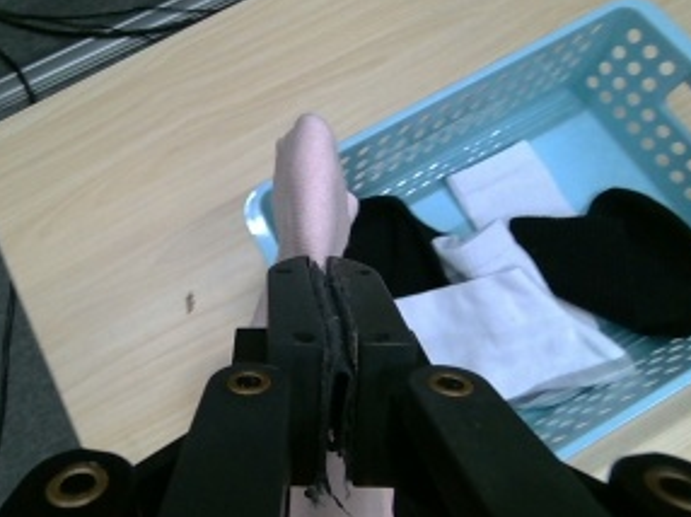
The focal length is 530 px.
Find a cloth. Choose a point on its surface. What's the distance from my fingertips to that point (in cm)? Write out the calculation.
Where the fingertips would meet: at (317, 310), depth ≈ 11.4 cm
Cloth: at (506, 187), depth ≈ 38.4 cm
Forward = object depth − fingertip depth = 38.4 − 11.4 = 27.0 cm
Right of the fingertips ≈ 16.2 cm
Down from the fingertips ≈ -7.3 cm
Total distance = √(forward² + right² + down²) = √(27.0² + 16.2² + (-7.3)²) = 32.3 cm
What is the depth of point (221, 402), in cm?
7.0
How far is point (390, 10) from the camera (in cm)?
44.4
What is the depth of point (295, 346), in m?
0.083
